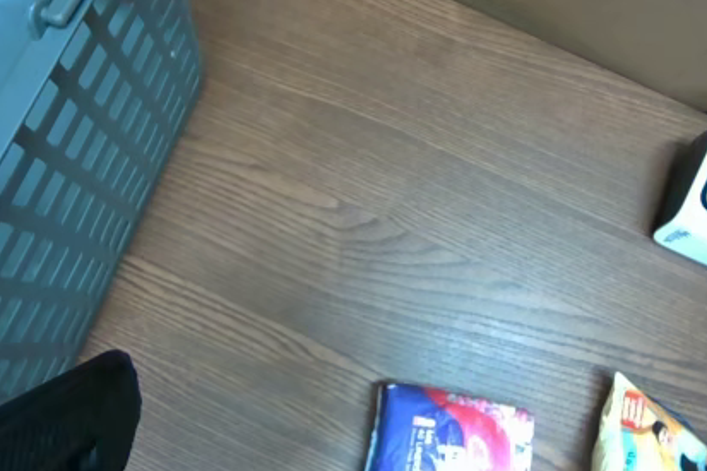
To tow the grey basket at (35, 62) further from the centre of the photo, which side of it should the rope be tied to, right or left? Left.
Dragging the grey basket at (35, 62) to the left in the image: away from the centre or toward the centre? Away from the centre.
